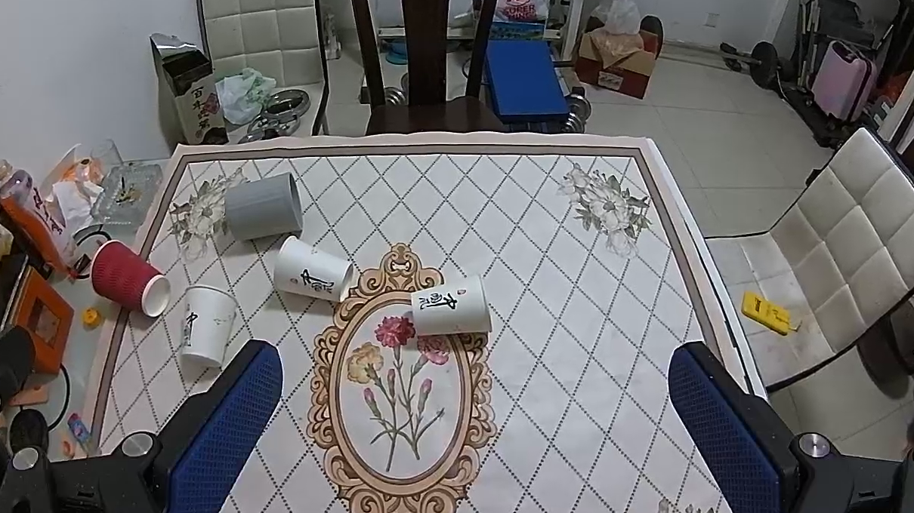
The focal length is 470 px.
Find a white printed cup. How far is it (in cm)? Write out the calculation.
Pixel: (459, 306)
Edges: (411, 318), (487, 303)
Span in the image = √((487 − 411)² + (318 − 303)²) = 77 px
Real span ≈ 8.8 cm
Depth = focal length × real span ÷ span in the image = 470 × 8.8 ÷ 77 = 53.7 cm
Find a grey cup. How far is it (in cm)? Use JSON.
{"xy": [266, 207], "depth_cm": 58.5}
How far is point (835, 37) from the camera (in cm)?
211.4
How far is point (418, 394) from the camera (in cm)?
50.2
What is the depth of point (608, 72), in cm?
217.7
